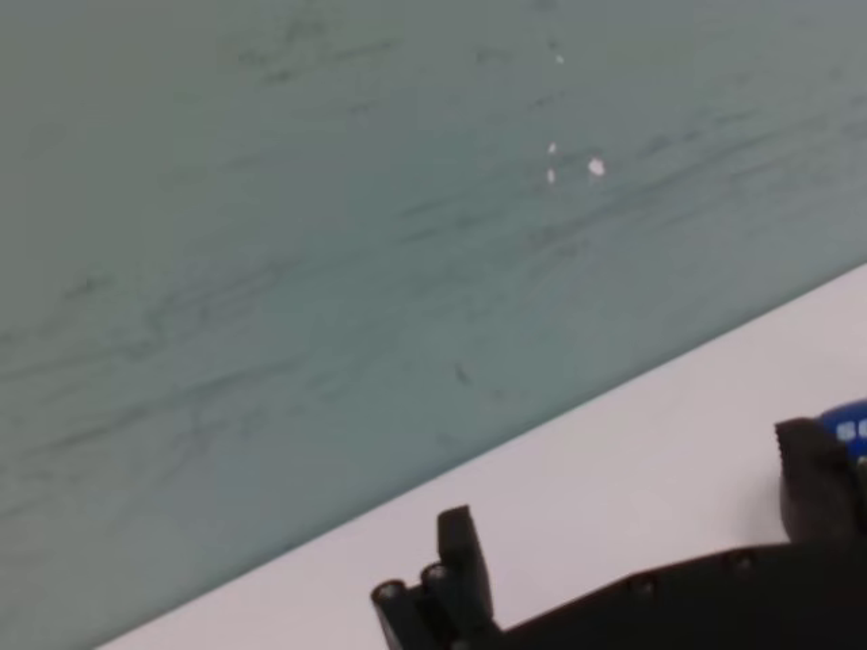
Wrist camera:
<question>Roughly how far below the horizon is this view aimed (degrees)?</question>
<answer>22°</answer>
